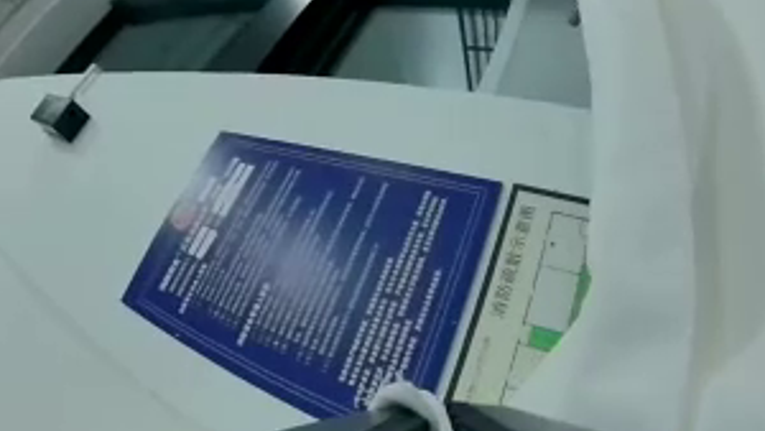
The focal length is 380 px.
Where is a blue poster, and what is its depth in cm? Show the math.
Position in the image: (314, 274)
Edges: (261, 389), (351, 155)
Size in pixels = sqrt((351 - 261)^2 + (389 - 155)^2) = 251 px
True size ≈ 29.7 cm
Distance from the camera = focal length * true size / size in pixels = 380 * 29.7 / 251 = 45.0 cm
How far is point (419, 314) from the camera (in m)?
0.381
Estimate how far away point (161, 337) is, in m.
0.422
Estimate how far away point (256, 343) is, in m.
0.397
